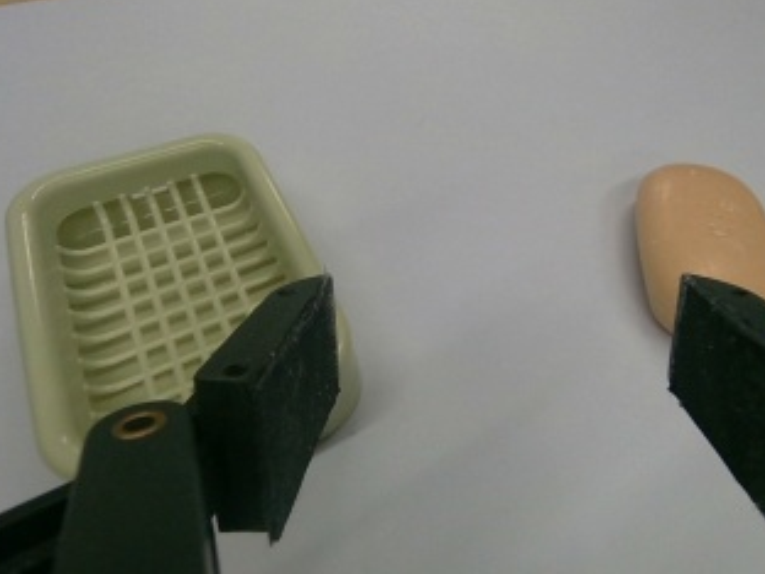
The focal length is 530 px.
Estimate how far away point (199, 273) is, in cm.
19.3
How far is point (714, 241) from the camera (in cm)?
20.6
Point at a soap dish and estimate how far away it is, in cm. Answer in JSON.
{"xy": [158, 241], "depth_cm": 19.8}
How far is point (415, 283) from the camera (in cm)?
21.3
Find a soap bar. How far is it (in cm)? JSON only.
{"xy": [707, 236], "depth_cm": 20.8}
